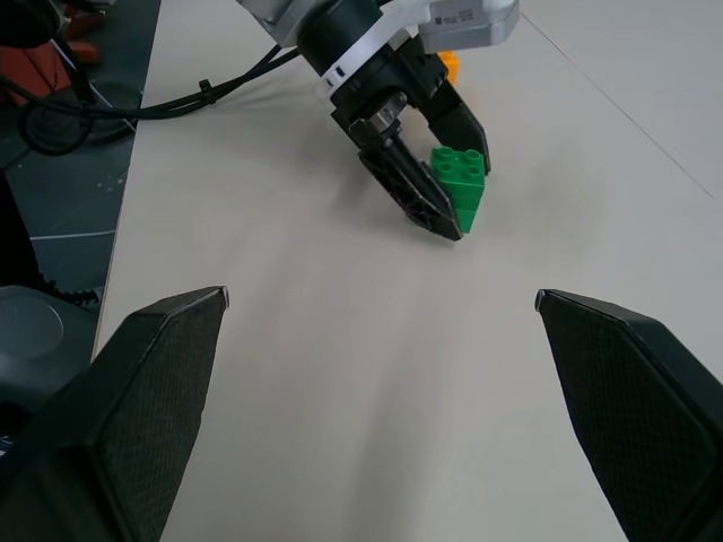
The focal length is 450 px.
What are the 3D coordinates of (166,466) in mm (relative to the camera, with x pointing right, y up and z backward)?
(-30, -31, -70)

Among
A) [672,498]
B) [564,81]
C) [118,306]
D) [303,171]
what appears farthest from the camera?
[564,81]

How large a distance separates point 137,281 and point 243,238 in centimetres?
6.0

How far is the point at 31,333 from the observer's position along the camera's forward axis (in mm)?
338

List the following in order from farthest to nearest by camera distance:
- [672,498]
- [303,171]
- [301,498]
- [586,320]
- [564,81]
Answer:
[564,81] > [303,171] > [301,498] > [586,320] > [672,498]

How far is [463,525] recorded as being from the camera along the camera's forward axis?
0.539 feet

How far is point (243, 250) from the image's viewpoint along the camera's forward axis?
0.818 feet

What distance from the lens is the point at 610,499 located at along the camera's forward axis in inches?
2.98

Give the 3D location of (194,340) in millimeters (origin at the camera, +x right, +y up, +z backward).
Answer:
(-30, -13, -82)

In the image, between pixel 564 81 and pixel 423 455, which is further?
pixel 564 81

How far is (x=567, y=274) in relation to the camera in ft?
0.791

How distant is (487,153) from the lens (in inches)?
10.83

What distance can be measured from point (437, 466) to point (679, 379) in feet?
0.442

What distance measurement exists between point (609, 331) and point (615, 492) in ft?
0.089

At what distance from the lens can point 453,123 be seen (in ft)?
0.885

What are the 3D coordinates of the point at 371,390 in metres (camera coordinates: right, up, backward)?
(0.007, -0.053, -0.199)

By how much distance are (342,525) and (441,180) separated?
0.170 meters

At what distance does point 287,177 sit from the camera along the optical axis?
0.288m

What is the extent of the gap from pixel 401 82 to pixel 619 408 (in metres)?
0.194

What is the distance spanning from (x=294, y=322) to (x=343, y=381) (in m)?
0.040

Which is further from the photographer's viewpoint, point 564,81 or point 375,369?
point 564,81

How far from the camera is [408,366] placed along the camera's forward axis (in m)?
0.207

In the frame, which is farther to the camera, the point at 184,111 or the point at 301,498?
the point at 184,111
